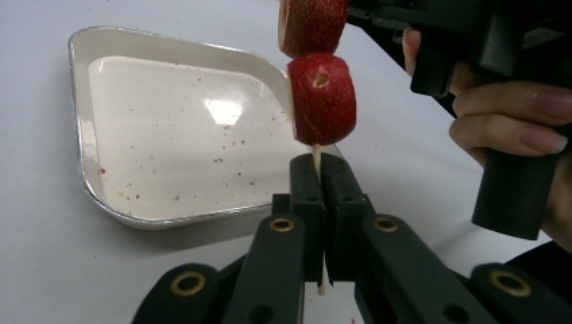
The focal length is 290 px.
**Question:** What's the z-distance of the white tray at (81, 135) from the camera? Reply in plain English.
**Answer:** Depth: 12.7 cm.

**Question:** distance from camera to the spot at (526, 88)? Reply in plain English.
**Answer:** Somewhere near 11.8 cm.

**Question:** Need depth of the spot at (132, 19) from the camera. Reply in plain English.
**Answer:** I'd estimate 24.3 cm.

**Question:** Need depth of the spot at (235, 159) from the camera. Reply in plain English.
**Answer:** Close to 18.0 cm.

**Question:** Say whether the spot at (149, 118) sits closer to the lens than the spot at (542, 146) does. True or false?
**Answer:** false

**Question:** nearer the camera? the spot at (131, 262) or the spot at (19, 107)
Reply in plain English.
**Answer:** I'd say the spot at (131, 262).

**Question:** Say how far the spot at (149, 118) is from the white tray at (81, 135). Reply in plain English.
**Answer:** 4.9 cm

**Question:** How far is the spot at (132, 19) located from the spot at (19, 107)? Reply in plain English.
**Answer:** Approximately 13.5 cm.

